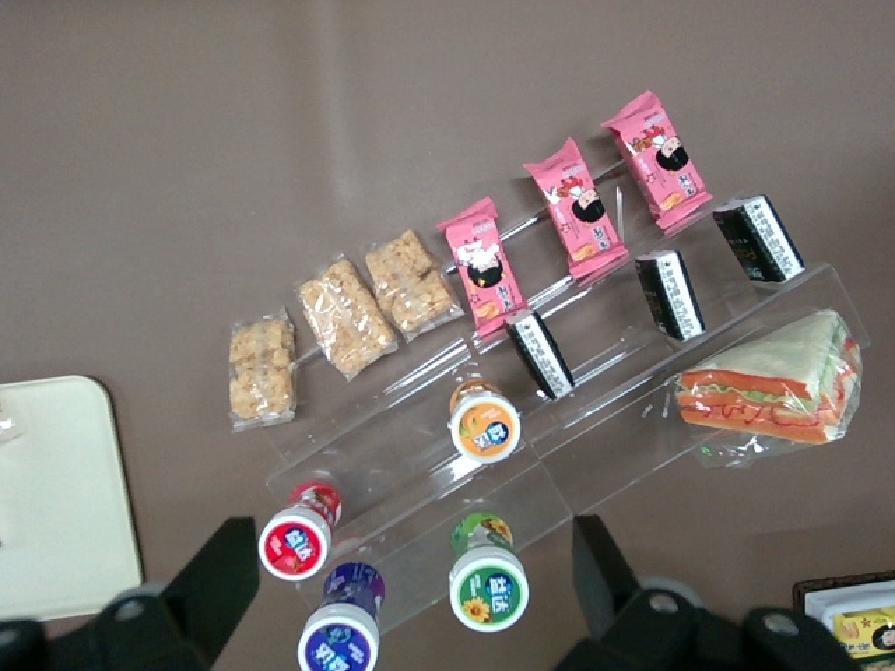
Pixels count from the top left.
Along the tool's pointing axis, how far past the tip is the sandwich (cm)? 19.6 cm
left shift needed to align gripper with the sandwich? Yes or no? no
